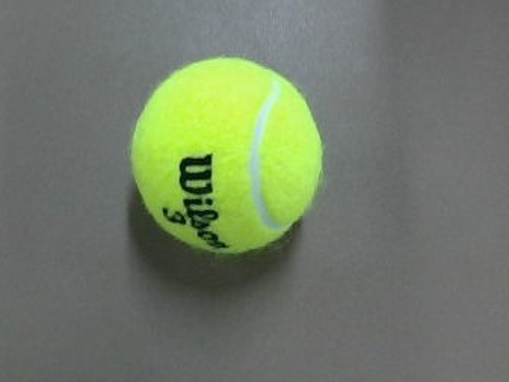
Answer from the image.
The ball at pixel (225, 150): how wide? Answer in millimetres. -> 65 mm.
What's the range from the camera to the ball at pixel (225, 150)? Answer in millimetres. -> 222 mm.
